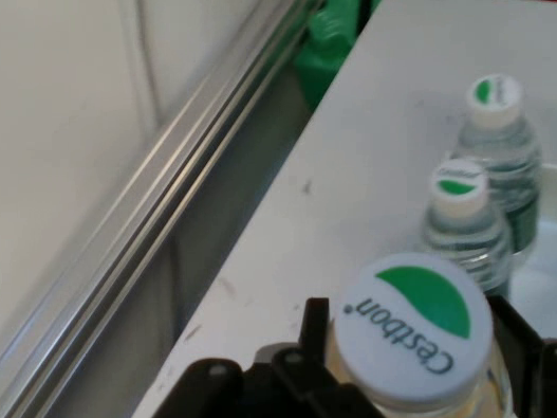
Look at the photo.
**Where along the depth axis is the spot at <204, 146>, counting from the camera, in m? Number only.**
0.773

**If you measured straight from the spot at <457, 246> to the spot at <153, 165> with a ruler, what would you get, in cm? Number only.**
46.1

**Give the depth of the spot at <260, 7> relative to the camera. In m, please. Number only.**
0.866

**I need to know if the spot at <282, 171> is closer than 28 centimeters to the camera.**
No.

